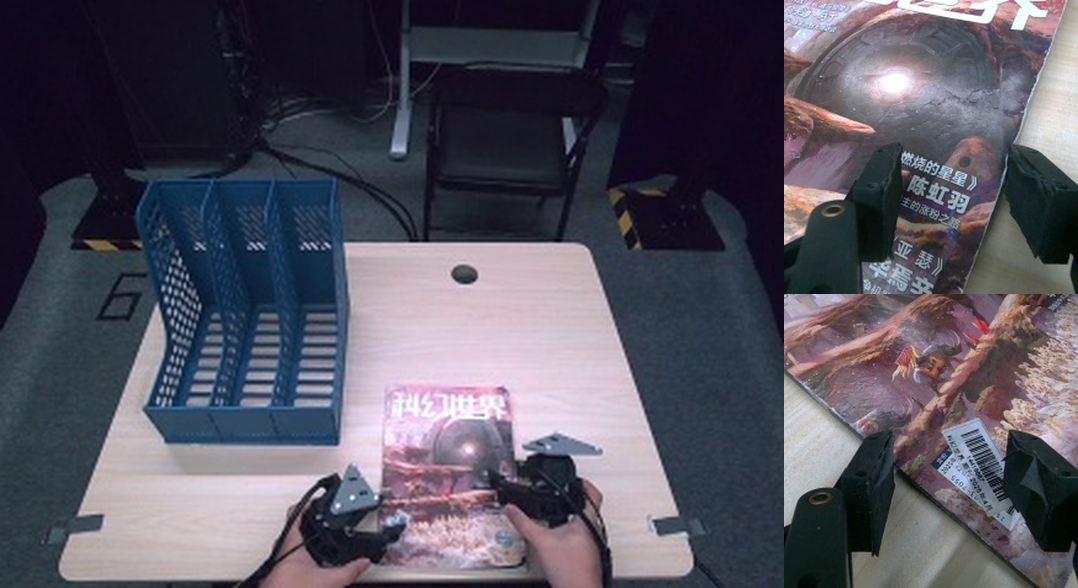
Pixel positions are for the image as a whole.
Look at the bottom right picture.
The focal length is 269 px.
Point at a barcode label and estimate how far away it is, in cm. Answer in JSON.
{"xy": [979, 468], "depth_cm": 11.4}
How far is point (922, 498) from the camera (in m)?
0.109
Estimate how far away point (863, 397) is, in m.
0.122
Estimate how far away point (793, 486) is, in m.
0.105
